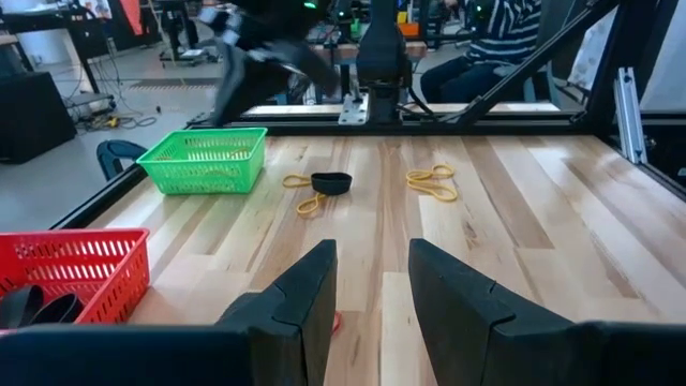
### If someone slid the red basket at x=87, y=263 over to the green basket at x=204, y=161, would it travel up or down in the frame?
up

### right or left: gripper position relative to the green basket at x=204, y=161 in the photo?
right

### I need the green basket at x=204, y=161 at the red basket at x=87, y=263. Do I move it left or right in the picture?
left

